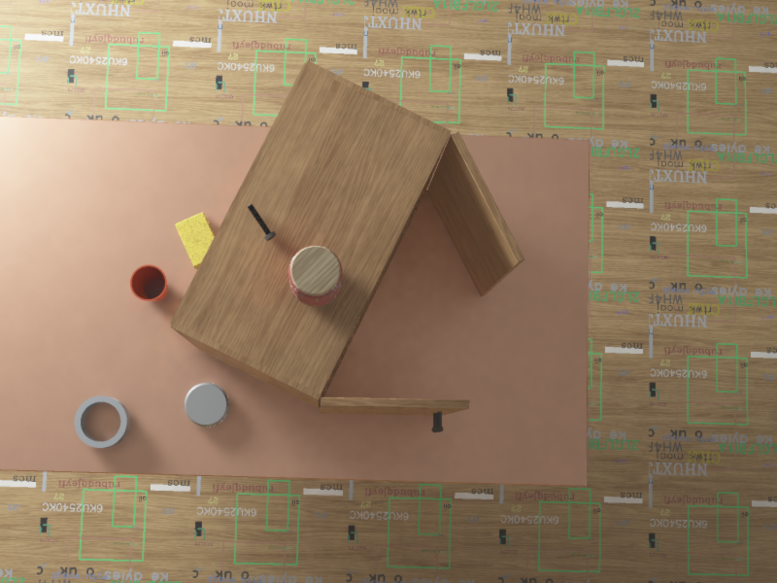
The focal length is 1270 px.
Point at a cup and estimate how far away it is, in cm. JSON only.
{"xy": [149, 283], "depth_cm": 249.9}
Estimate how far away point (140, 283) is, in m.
2.462
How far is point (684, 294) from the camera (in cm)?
320.9
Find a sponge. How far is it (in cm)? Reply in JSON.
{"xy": [195, 237], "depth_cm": 248.3}
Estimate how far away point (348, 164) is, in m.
2.068
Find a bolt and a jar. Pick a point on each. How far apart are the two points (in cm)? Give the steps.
Bolt: at (261, 223), depth: about 203.5 cm
Jar: at (315, 275), depth: about 190.4 cm
Offset across the image: about 12.5 cm
Depth offset = 203.5 - 190.4 = 13.1 cm
Distance = sqrt(offset across the image^2 + depth offset^2) = sqrt(12.5^2 + 13.1^2) = 18.1 cm
